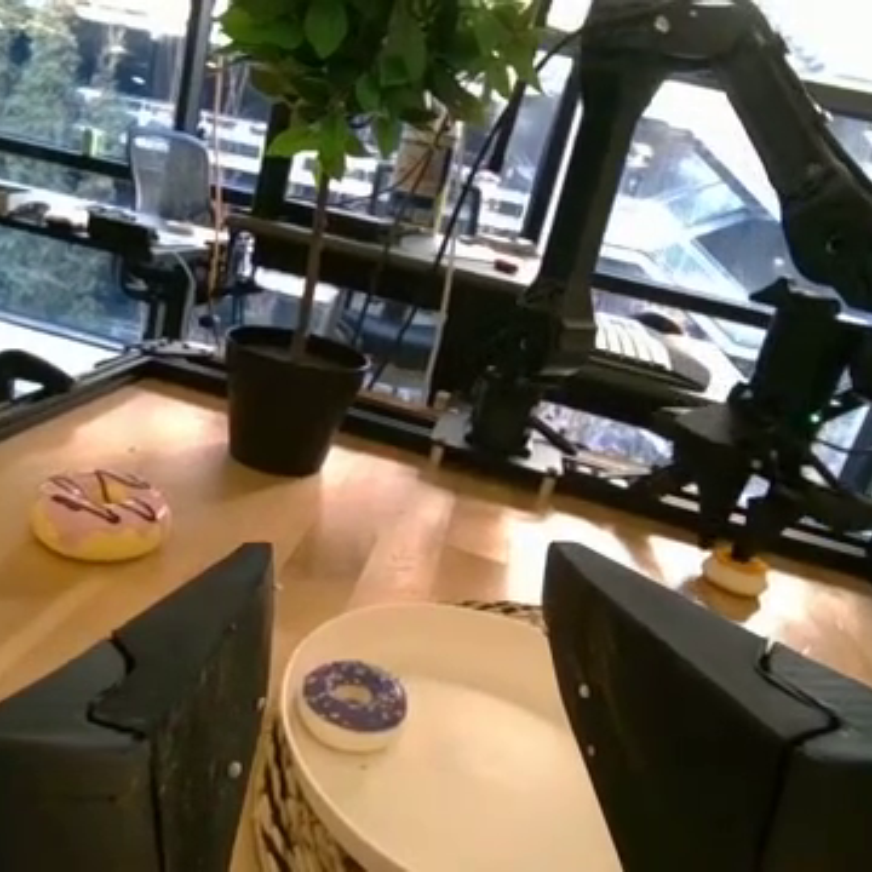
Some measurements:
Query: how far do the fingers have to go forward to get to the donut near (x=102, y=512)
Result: 29.9 cm along the approach axis.
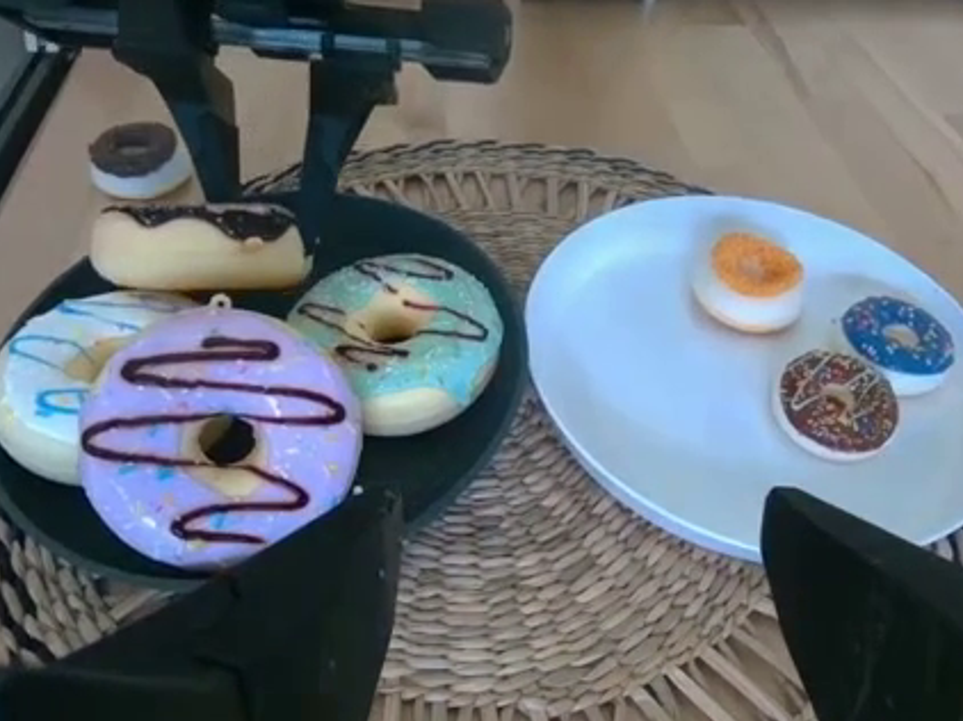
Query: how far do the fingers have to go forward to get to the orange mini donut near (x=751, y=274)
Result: 23.1 cm along the approach axis.
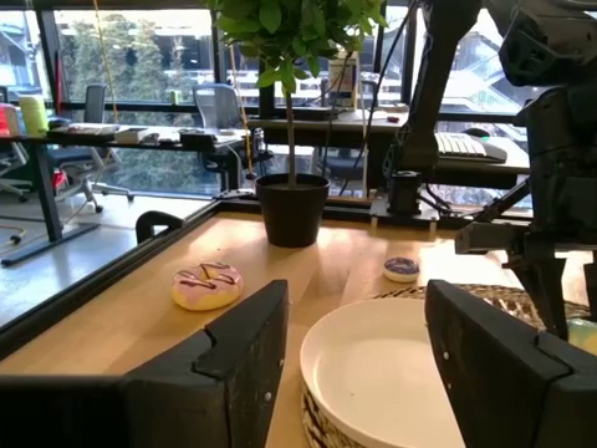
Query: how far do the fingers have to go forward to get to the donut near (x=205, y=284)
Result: 29.1 cm along the approach axis.
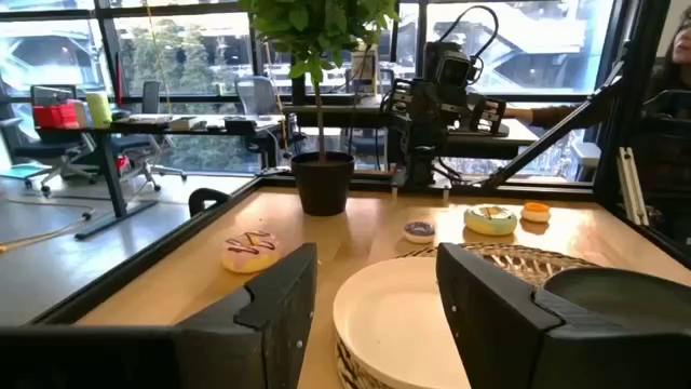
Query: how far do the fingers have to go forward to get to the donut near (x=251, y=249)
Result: 29.3 cm along the approach axis.
